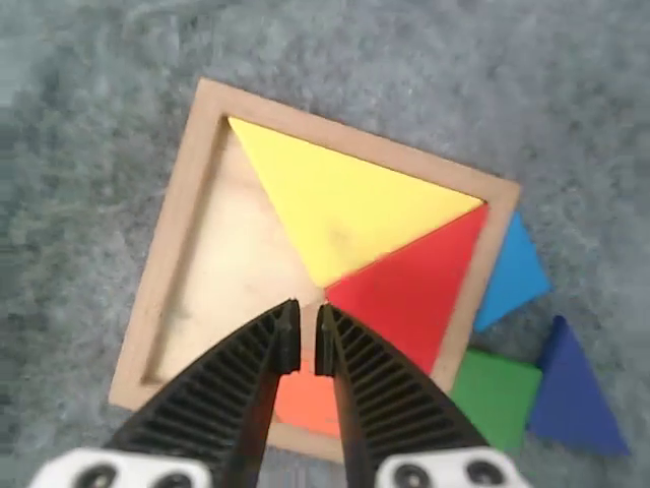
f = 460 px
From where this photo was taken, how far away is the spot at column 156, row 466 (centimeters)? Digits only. 7.2
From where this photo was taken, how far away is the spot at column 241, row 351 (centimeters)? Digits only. 10.3
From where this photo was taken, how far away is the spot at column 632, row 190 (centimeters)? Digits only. 18.4
